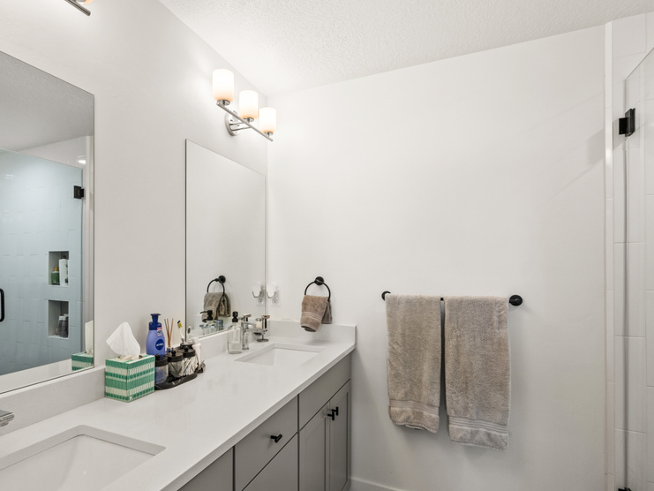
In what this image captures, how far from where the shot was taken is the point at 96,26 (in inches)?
48.9

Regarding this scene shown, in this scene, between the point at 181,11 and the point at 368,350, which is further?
the point at 368,350

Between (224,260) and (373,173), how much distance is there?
962 millimetres

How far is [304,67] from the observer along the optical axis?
214cm

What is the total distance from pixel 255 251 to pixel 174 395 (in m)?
1.13

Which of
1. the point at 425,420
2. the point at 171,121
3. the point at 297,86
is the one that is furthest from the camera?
the point at 297,86

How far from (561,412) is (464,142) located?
1373 millimetres

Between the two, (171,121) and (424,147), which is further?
(424,147)

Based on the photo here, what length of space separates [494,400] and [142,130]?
6.42 feet

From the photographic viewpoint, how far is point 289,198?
7.78 feet

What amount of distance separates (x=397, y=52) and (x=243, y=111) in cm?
85

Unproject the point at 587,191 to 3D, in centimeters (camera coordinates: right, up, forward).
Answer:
(117, 24, 193)

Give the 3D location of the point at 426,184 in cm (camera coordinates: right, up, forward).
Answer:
(51, 32, 214)

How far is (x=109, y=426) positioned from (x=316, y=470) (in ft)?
3.20

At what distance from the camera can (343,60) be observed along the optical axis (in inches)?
82.1

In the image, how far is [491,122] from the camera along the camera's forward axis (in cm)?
207

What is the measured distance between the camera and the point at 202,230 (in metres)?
1.79

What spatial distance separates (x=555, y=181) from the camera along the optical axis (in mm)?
1973

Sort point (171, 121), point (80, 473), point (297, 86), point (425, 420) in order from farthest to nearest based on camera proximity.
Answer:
point (297, 86), point (425, 420), point (171, 121), point (80, 473)

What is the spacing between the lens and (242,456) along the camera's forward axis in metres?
1.04

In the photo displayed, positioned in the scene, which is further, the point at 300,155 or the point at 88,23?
the point at 300,155

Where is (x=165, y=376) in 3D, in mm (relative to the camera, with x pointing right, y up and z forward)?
(-593, -479, 1324)

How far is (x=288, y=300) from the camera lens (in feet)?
7.68
